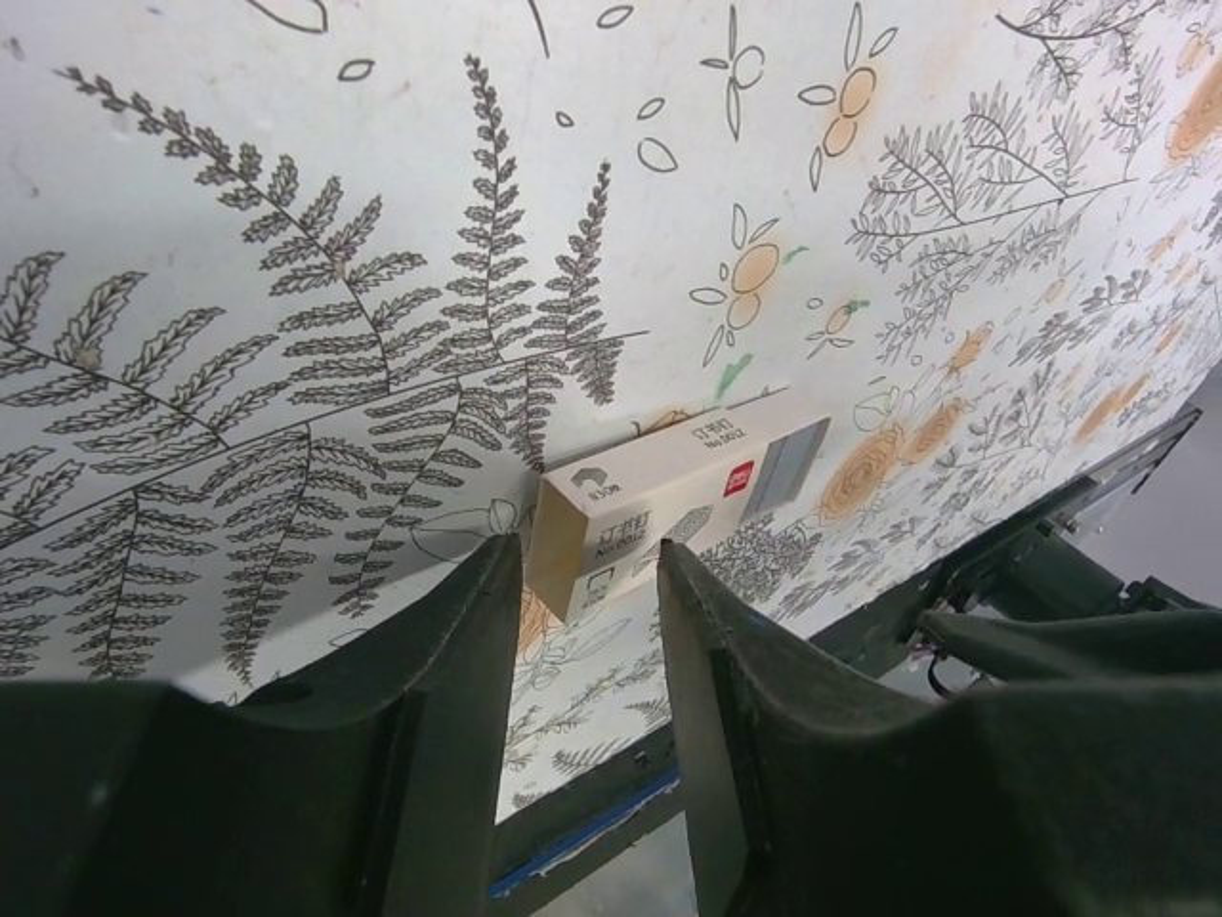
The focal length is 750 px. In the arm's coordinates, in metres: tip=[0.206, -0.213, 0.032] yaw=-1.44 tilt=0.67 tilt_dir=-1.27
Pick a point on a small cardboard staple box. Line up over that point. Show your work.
Small cardboard staple box: pixel (694, 478)
Spot straight below the gripper: (589, 556)
Error right in the image ≈ 0.027 m
Error up in the image ≈ 0.006 m
Image right, in the arm's axes = (cos(yaw), sin(yaw)) = (cos(-1.44), sin(-1.44)) = (0.130, -0.991)
Image up, in the arm's axes = (-sin(yaw), cos(yaw)) = (0.991, 0.130)
Move = error right × image right + error up × image up = 0.027 × (0.130, -0.991) + 0.006 × (0.991, 0.130) = (0.009, -0.026) m
Target = tip + move = (0.206, -0.213) + (0.009, -0.026) = (0.215, -0.239) m
Length of the move = √(0.009² + (-0.026)²) = 0.028 m
Lined up already (within 0.02 m)? 0.028 ≥ 0.02, so no
